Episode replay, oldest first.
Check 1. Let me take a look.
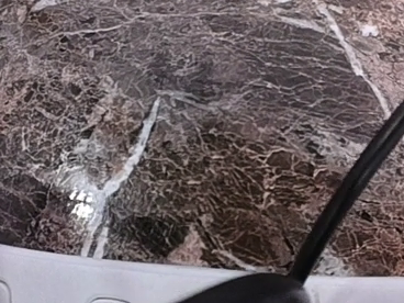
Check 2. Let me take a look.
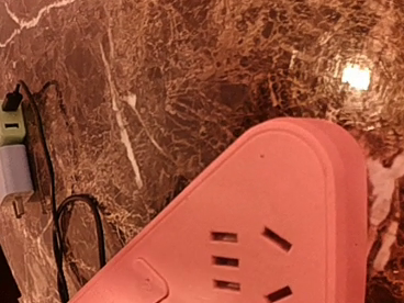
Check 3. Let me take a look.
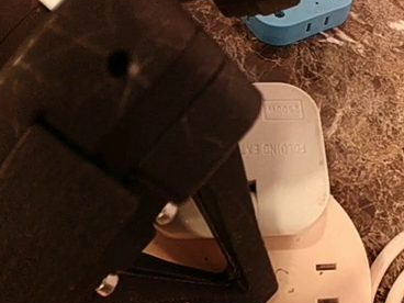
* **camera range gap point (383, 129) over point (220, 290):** 2.8 inches
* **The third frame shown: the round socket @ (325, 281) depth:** 4.9 inches
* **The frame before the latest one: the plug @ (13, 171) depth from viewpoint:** 11.3 inches
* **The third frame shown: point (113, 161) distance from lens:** 1.6 inches
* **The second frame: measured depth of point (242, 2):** 4.9 inches
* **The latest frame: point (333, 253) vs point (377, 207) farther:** Point (377, 207)
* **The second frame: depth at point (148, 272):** 4.2 inches
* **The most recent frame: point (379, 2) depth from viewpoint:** 8.5 inches
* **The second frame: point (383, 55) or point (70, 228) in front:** Point (383, 55)
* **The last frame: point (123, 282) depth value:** 3.4 inches
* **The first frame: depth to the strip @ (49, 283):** 4.0 inches
